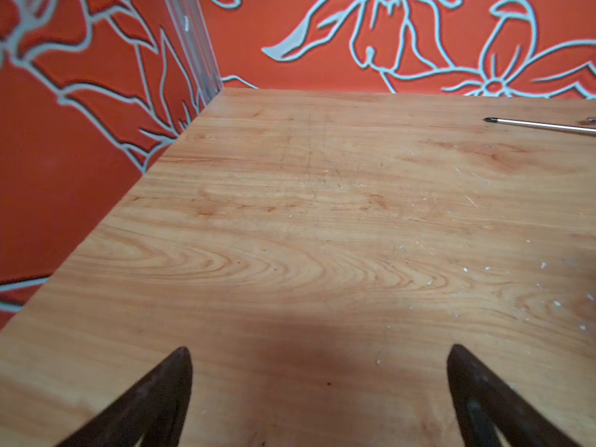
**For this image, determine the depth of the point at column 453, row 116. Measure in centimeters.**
About 34.1 centimeters.

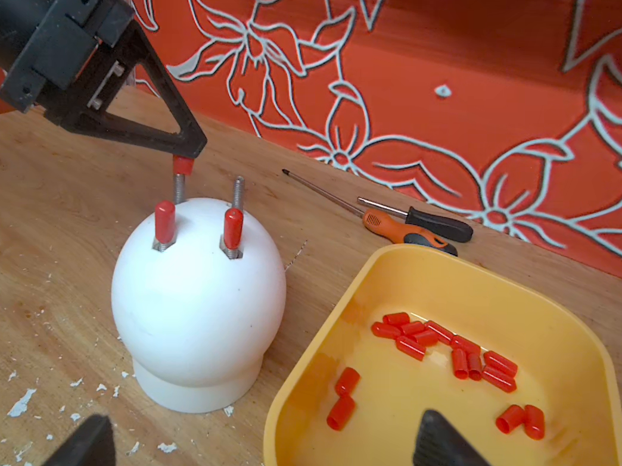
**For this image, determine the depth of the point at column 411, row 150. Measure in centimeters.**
About 59.3 centimeters.

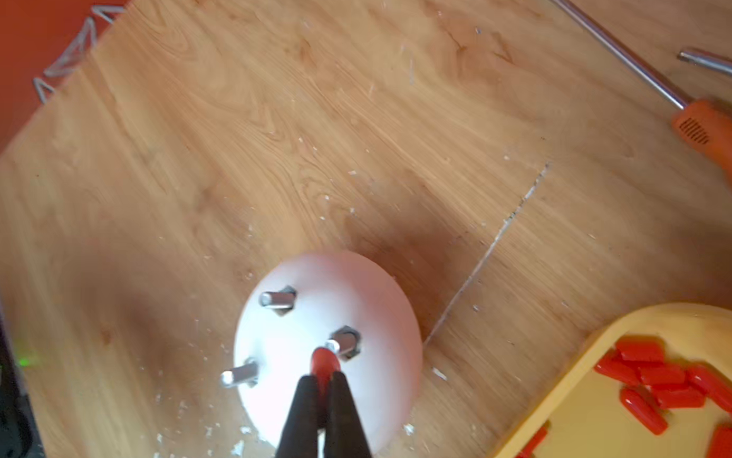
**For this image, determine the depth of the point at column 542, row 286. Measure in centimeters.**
About 27.6 centimeters.

